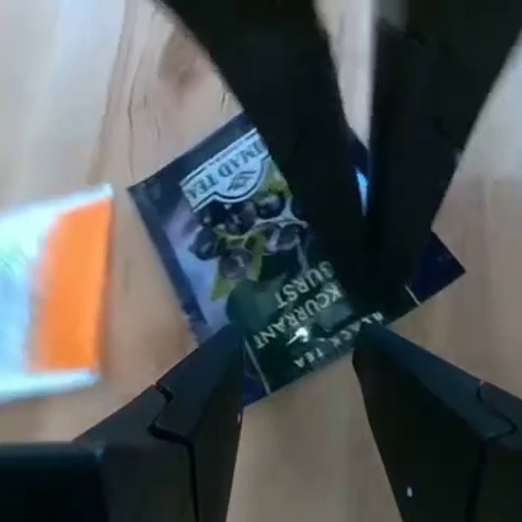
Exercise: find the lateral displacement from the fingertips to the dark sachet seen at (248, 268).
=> Left: 14 mm.
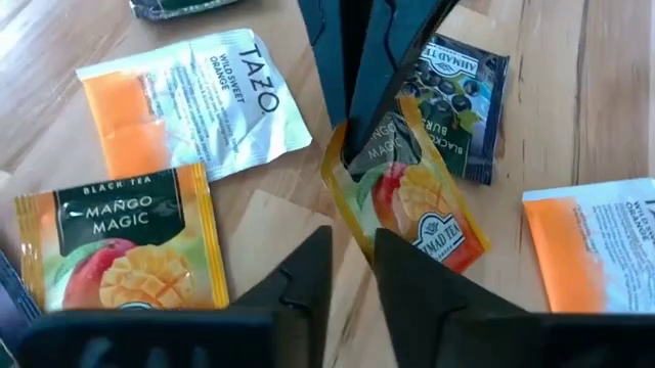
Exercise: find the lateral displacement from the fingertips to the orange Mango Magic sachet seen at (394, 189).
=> Right: 14 mm.
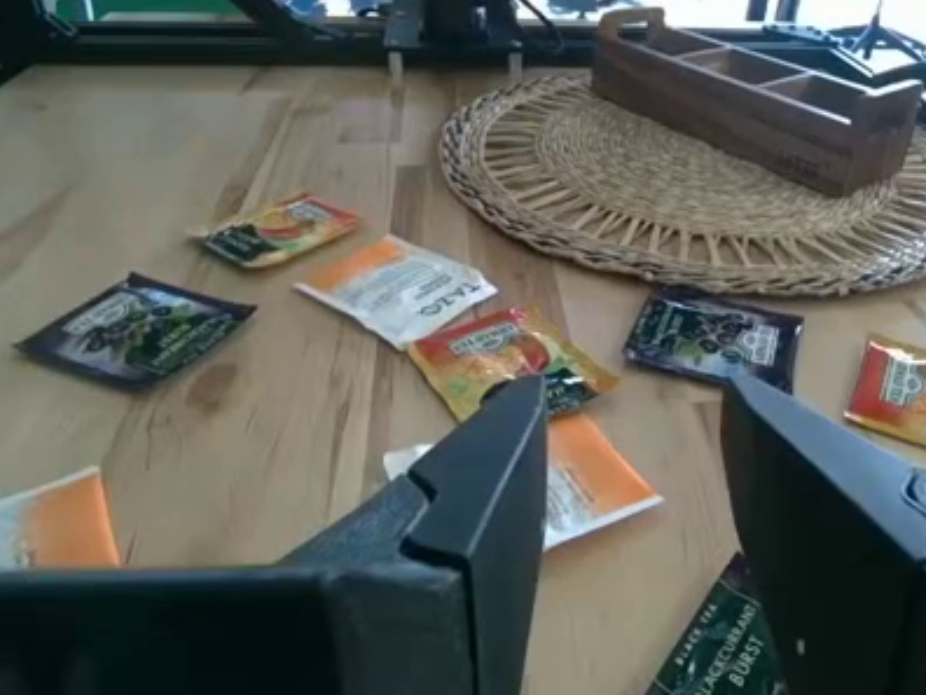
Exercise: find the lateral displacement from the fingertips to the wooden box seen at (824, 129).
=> Right: 145 mm.
